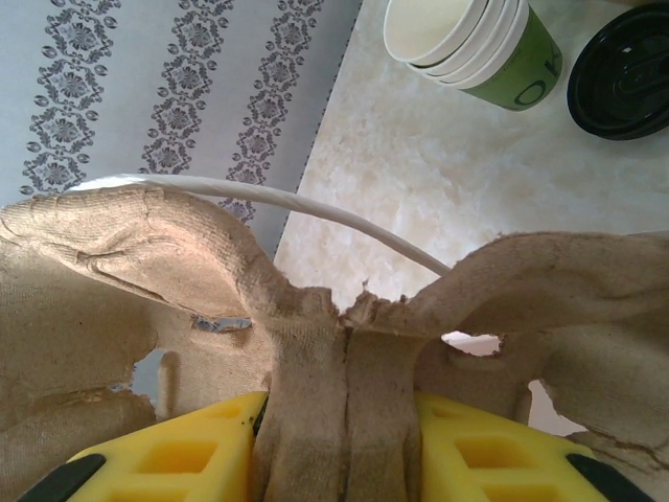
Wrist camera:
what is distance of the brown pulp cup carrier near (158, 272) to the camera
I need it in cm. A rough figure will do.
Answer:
About 9 centimeters.
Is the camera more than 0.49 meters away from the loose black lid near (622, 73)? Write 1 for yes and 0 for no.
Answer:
0
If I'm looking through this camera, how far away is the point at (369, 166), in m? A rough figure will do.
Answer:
About 0.56 meters.
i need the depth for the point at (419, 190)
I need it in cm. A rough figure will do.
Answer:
About 48 centimeters.
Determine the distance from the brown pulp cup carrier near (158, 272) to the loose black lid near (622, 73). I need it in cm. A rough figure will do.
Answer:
About 37 centimeters.
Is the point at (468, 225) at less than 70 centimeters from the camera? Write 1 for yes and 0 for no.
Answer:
1
